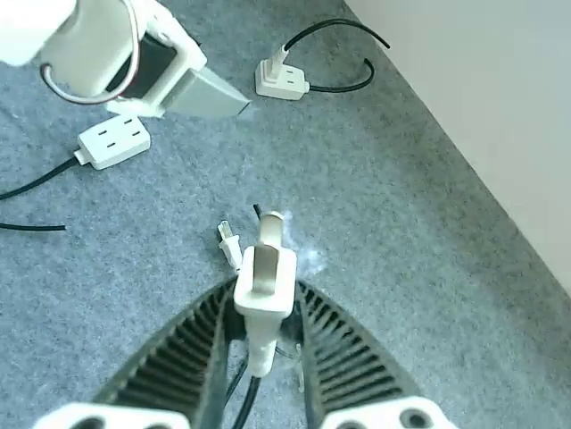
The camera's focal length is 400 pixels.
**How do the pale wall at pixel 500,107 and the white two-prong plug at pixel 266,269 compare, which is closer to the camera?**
The white two-prong plug.

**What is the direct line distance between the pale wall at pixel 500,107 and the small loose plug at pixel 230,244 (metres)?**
~0.334 metres.

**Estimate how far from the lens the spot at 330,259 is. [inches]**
~15.4 inches.

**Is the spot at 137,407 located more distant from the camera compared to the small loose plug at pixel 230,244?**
No.

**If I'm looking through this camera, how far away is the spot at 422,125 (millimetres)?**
~494 millimetres.

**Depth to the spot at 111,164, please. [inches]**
~13.0 inches.

